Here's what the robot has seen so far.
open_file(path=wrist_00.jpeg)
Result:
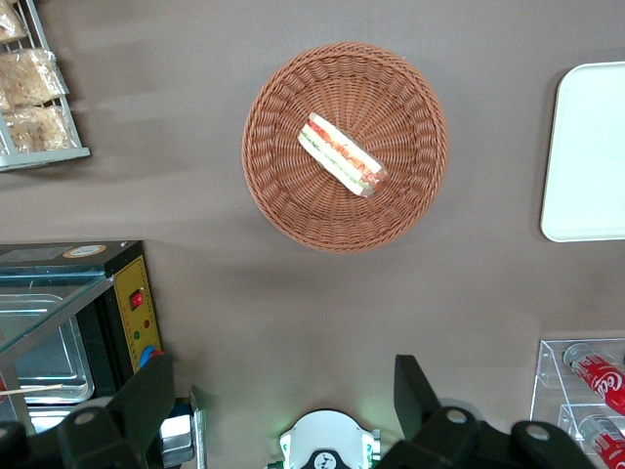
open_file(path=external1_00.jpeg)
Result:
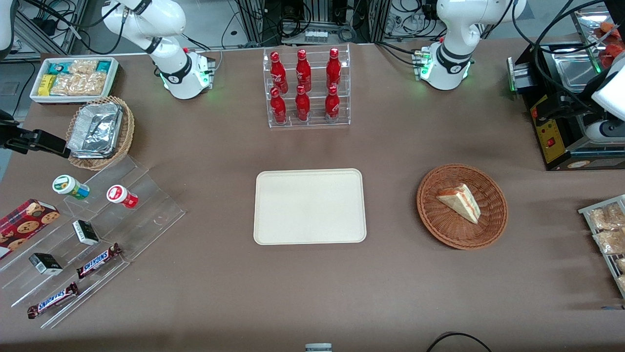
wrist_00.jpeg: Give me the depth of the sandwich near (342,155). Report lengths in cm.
roughly 49.9 cm

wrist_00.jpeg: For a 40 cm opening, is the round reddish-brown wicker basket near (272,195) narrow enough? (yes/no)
yes

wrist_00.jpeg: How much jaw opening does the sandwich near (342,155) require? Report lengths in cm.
roughly 5.1 cm

